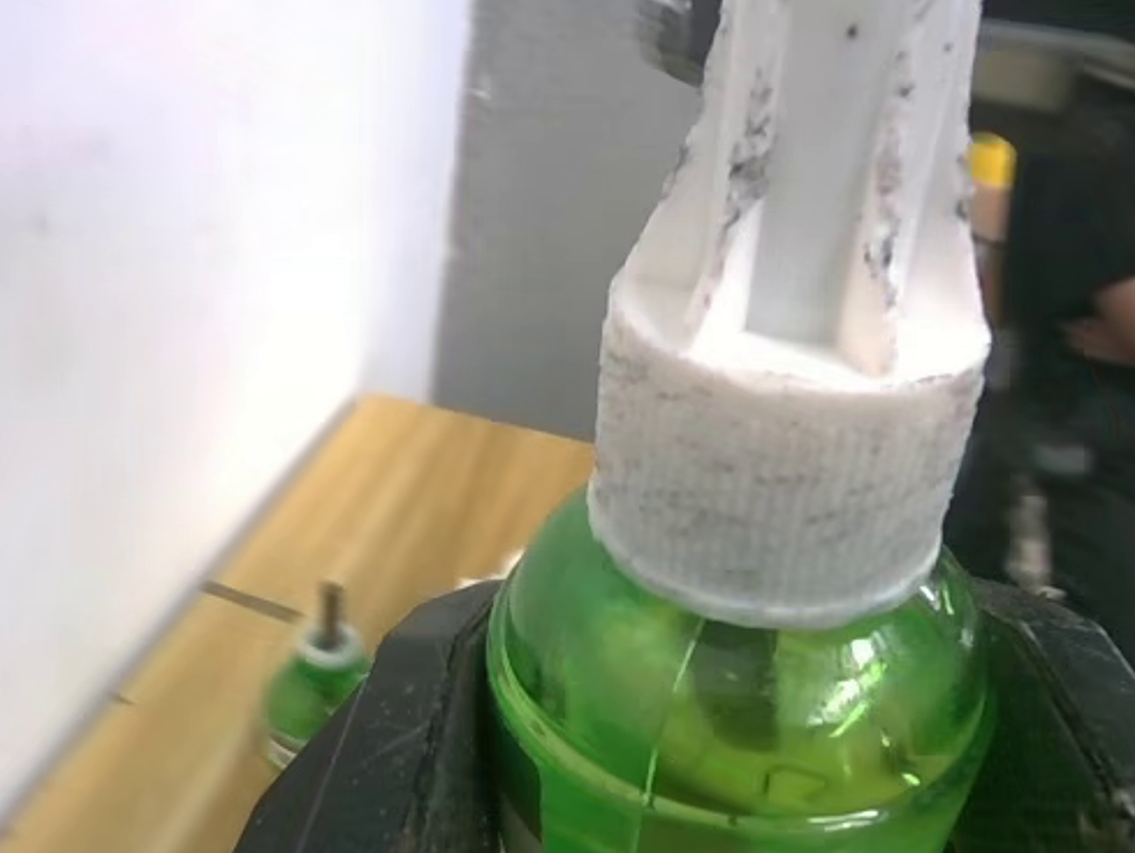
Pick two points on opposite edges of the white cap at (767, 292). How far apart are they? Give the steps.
Physical span ≈ 2.4 cm
Edges: (616, 278), (980, 312)
Span in the image = √((980 - 616)² + (312 - 278)²) = 366 px
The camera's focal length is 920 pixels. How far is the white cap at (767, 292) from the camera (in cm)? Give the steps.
Depth = focal length · physical span / span in the image = 920 · 2.4 / 366 = 6.0 cm
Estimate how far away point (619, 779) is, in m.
0.066
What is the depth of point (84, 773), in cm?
31.7
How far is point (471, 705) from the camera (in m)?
0.071
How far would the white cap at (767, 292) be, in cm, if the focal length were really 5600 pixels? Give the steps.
Depth = focal length · physical span / span in the image = 5600 · 2.4 / 366 = 36.7 cm
